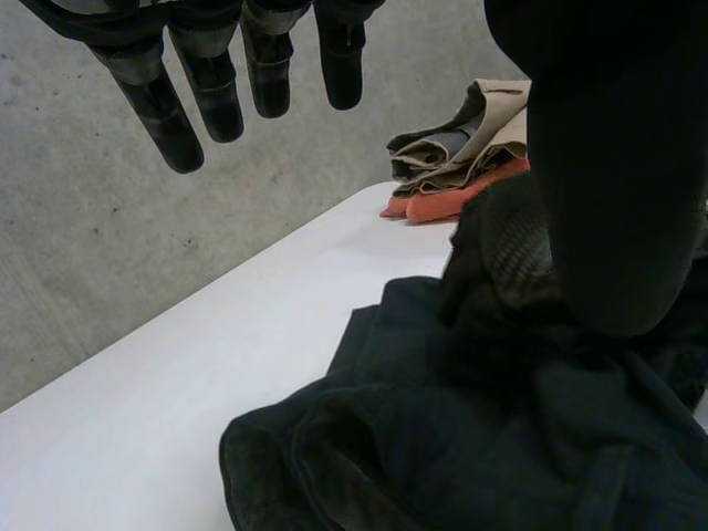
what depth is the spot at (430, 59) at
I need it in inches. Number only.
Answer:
44.1
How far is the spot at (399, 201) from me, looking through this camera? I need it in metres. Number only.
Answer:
0.652
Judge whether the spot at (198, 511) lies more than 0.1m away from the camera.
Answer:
yes
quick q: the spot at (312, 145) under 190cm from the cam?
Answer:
yes
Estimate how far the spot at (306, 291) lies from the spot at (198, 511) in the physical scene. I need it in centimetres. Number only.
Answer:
30.1
